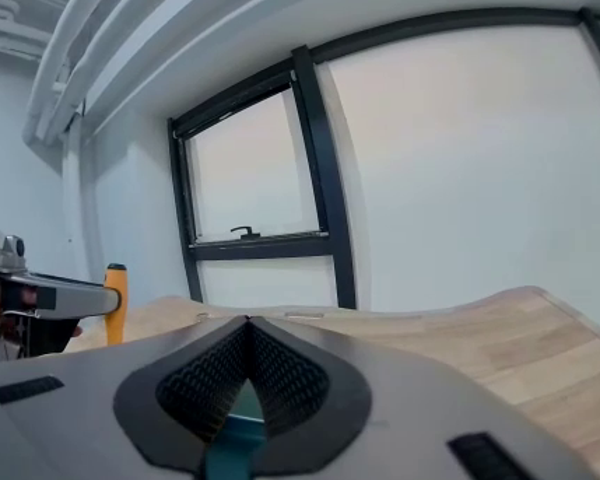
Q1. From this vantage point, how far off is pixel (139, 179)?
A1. 0.859m.

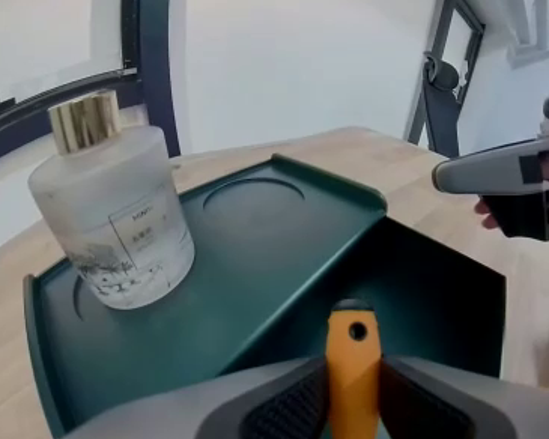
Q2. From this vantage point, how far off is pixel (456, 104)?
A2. 0.912m.

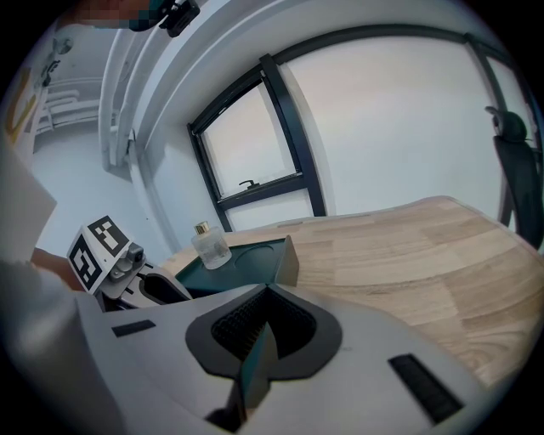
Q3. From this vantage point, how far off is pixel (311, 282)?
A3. 0.220m.

